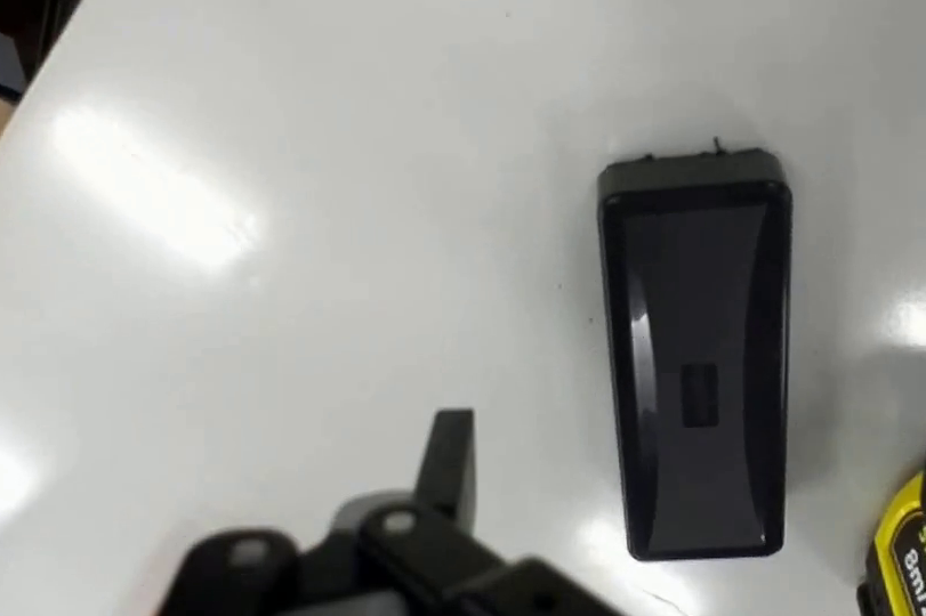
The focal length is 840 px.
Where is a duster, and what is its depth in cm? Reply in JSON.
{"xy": [699, 358], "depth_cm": 22.9}
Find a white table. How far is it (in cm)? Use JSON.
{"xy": [316, 221], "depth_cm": 24.7}
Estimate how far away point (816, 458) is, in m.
0.273
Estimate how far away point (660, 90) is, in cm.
21.9
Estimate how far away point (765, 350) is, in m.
0.226
